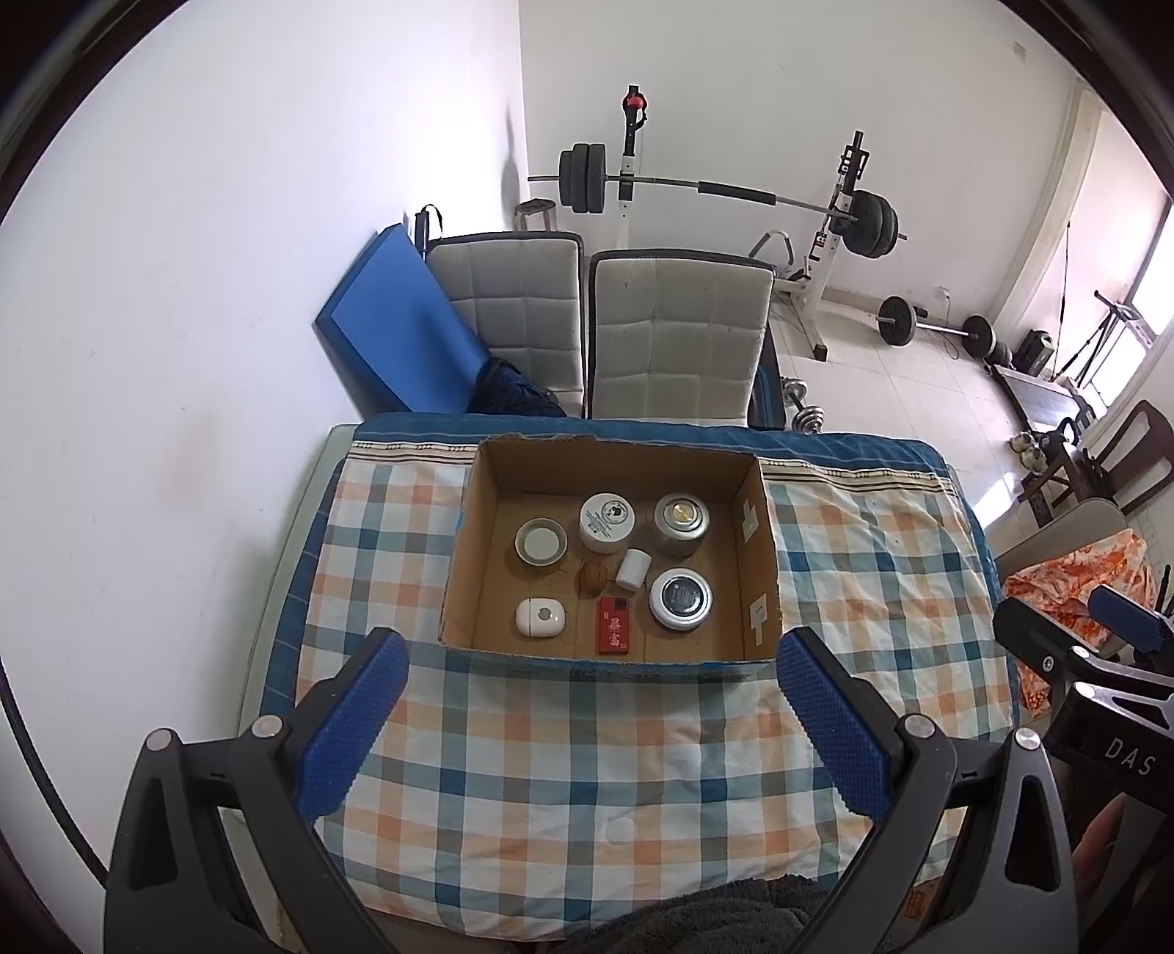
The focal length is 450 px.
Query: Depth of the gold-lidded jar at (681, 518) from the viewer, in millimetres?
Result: Approximately 530 millimetres.
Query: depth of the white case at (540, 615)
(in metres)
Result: The camera is 0.499 metres from the white case at (540, 615).
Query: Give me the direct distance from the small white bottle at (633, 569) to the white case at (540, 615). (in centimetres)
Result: I get 12.4 centimetres.
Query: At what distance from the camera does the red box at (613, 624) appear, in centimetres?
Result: Estimated at 51.1 centimetres.
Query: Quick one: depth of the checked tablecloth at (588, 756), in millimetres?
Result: It's roughly 436 millimetres from the lens.
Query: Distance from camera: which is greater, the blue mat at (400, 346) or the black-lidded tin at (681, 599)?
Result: The blue mat, by depth.
